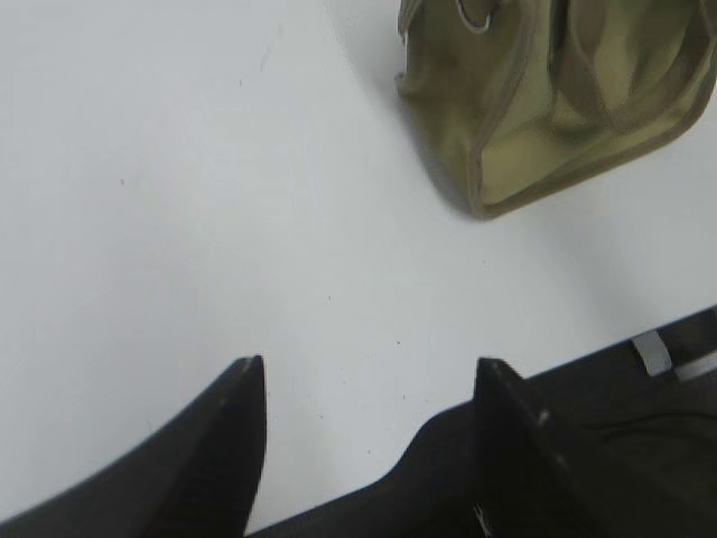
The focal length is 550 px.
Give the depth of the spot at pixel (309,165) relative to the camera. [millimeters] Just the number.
433
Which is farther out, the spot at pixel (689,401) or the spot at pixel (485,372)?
spot at pixel (689,401)
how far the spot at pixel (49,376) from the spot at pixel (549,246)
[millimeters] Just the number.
359
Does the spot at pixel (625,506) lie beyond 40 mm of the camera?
Yes.
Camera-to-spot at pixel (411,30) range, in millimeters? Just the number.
396
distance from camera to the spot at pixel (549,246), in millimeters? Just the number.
415
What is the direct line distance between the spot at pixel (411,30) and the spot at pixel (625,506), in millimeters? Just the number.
378
